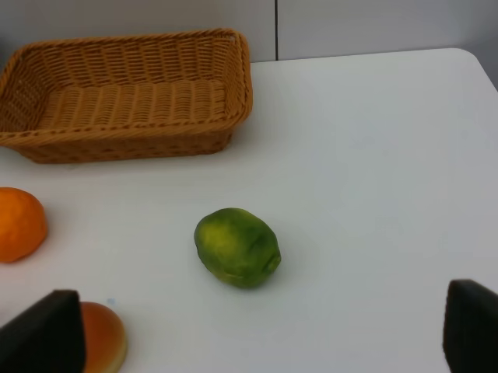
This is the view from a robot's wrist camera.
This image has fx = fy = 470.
(1) If the wrist camera were rolled a half turn about its viewing axis before the shot, which side of the orange at column 23, row 221 would the green fruit at column 237, row 246 appear on, right or left?
[A] left
[B] right
Solution: A
(2) Rotate the picture 270 degrees clockwise. Does the green fruit at column 237, row 246 end up above or below the orange at column 23, row 221?
[A] below
[B] above
Solution: B
